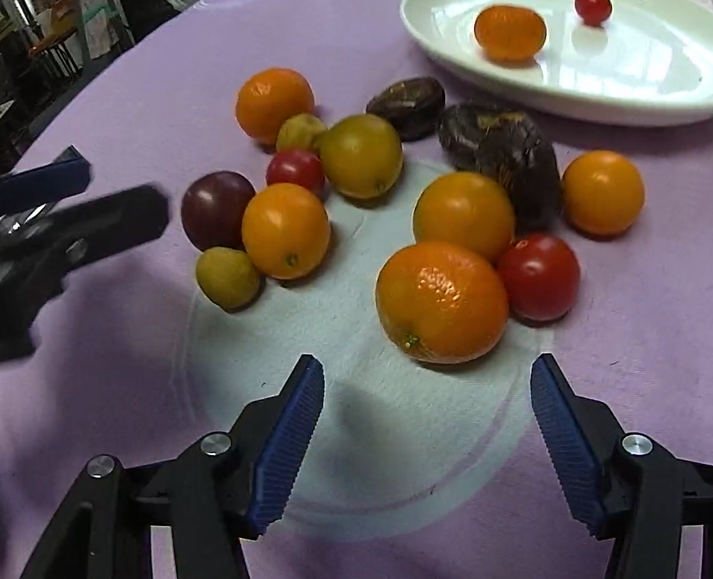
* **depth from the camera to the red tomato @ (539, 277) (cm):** 12.8
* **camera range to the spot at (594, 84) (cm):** 19.8
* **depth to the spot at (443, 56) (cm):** 19.0
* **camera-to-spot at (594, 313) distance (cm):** 13.7
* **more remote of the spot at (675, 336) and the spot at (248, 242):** spot at (248, 242)
